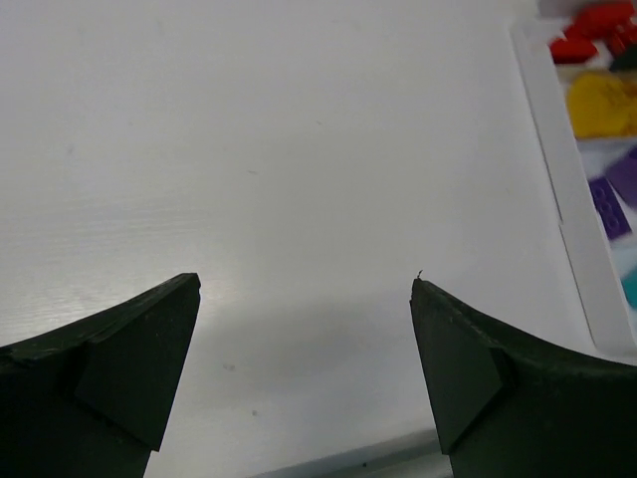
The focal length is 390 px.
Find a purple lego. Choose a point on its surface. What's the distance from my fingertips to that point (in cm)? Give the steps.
Where the fingertips would meet: at (302, 286), depth: about 14.9 cm
Purple lego: at (607, 204), depth: about 37.4 cm
Forward = object depth - fingertip depth = 37.4 - 14.9 = 22.5 cm
Right of the fingertips: about 28.6 cm
Down from the fingertips: about -5.3 cm
Straight-line distance = sqrt(forward^2 + right^2 + down^2) = sqrt(22.5^2 + 28.6^2 + (-5.3)^2) = 36.8 cm
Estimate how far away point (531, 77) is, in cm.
40.1
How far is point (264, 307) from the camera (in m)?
0.32
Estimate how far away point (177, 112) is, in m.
0.33
